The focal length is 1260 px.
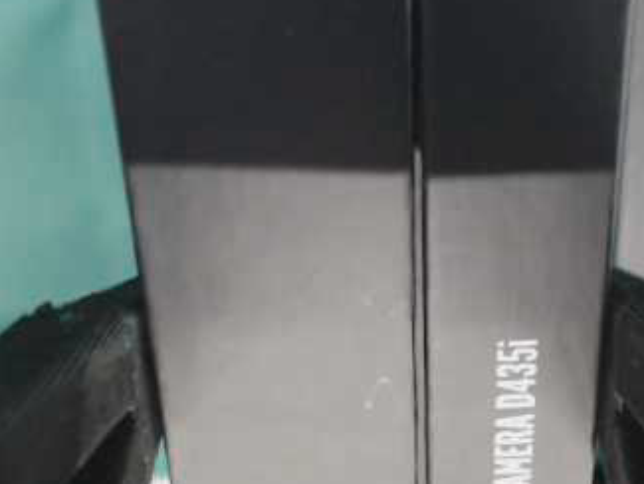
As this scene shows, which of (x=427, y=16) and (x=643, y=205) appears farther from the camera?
(x=643, y=205)

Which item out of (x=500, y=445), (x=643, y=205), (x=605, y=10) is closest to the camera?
(x=605, y=10)

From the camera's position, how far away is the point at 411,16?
0.128m

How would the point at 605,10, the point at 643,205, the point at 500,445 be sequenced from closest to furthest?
1. the point at 605,10
2. the point at 500,445
3. the point at 643,205

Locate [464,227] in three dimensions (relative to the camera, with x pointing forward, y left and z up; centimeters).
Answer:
(14.1, -1.6, 0.2)

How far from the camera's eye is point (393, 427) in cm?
15.4

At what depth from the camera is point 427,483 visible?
158 mm

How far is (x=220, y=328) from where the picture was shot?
14.8 cm

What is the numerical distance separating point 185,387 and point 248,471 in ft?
0.047

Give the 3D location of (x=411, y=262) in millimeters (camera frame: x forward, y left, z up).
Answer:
(143, -10, -2)

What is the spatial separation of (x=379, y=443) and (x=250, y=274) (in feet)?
0.093

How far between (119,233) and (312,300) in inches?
14.02

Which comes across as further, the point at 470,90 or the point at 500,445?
the point at 500,445

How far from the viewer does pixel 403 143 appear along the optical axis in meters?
0.136

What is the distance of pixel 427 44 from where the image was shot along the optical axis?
130 millimetres

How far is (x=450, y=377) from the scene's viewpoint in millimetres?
150

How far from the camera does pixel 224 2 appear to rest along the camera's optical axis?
0.418ft

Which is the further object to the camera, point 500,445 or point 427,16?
point 500,445

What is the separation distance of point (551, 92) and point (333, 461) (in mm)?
54

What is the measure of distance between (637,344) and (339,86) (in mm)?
43

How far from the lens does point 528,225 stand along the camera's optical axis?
14.0cm

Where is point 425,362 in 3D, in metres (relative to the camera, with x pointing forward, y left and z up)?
(0.150, -0.012, -0.014)

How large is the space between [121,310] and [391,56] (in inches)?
1.66
